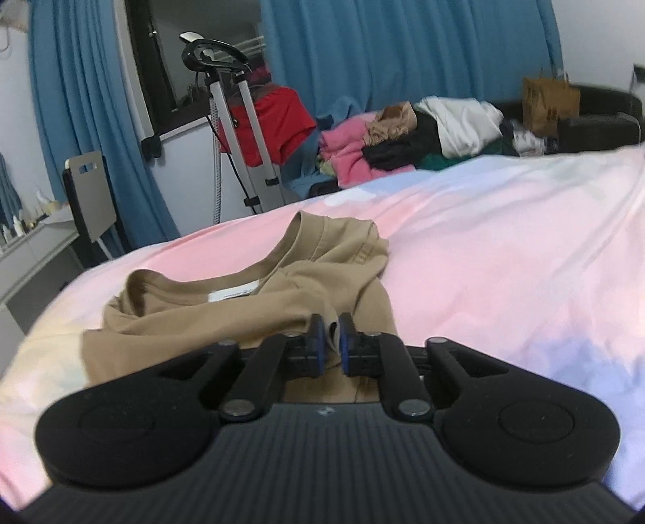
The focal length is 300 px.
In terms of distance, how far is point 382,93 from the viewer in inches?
49.77

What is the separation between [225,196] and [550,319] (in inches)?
60.38

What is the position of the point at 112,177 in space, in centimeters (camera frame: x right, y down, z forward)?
(-114.1, -40.5, 125.5)

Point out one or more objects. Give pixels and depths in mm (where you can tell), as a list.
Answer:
- red garment [274, 121]: 1015 mm
- garment steamer stand [238, 133]
- white label [233, 293]

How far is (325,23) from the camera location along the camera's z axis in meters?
1.072

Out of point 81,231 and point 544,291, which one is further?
point 81,231

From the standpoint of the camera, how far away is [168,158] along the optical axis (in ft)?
4.559

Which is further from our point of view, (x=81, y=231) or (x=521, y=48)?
(x=521, y=48)

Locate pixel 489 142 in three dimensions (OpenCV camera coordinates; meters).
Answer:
(0.539, -0.367, 0.841)

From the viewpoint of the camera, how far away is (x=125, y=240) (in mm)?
1258

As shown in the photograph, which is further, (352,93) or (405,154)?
(352,93)

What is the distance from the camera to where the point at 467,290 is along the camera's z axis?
213mm

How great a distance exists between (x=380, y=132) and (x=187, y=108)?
1058mm

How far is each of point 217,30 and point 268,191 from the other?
1.049m

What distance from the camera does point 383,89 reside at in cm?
125.4

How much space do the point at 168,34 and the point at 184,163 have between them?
839 millimetres

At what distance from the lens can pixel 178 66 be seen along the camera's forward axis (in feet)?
4.298

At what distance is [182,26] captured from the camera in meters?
1.193
